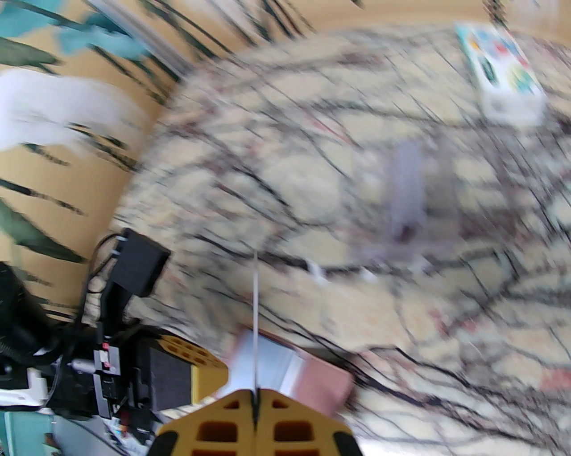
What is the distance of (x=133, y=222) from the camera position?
56.2 centimetres

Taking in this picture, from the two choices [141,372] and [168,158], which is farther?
[168,158]

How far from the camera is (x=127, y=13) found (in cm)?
54.3

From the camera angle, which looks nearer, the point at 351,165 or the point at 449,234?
the point at 449,234

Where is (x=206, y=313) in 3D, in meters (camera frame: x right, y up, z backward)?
(-0.068, -0.109, -0.379)

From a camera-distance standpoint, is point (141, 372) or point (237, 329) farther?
point (237, 329)

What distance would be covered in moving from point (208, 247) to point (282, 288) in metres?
0.136

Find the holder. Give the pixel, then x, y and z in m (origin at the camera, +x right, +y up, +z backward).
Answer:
(323,385), at (0.059, -0.142, -0.242)

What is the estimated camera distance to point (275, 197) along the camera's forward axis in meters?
0.383

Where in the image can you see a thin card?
(256, 311)

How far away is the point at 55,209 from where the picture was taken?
55.7 centimetres

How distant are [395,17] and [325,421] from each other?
1.881ft

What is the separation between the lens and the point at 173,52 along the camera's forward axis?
0.684 m

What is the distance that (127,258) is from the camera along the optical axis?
0.695 ft

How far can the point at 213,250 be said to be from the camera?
1.350 ft

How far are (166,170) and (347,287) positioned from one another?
41.8 centimetres

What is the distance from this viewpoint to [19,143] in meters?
0.458

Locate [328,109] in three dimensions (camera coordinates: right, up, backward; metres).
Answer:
(0.097, 0.169, -0.387)

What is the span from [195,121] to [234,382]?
479mm
